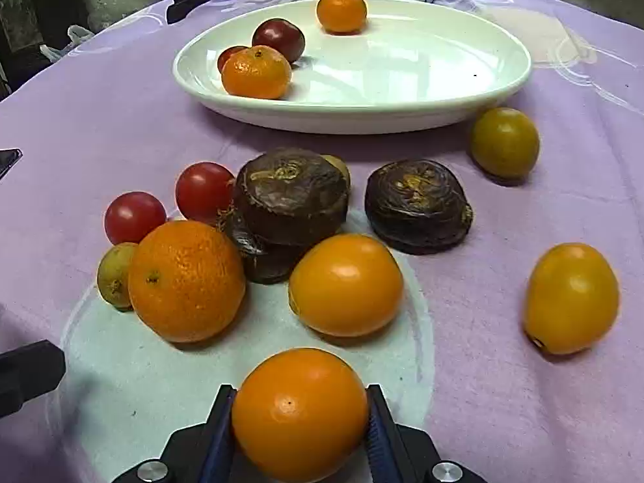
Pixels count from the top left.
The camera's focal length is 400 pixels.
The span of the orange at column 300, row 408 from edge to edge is 0.035 meters.
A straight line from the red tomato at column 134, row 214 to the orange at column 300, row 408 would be 0.118 meters long.
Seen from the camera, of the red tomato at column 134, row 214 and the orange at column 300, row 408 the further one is the red tomato.
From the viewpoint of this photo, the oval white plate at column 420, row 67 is 0.254 meters away.
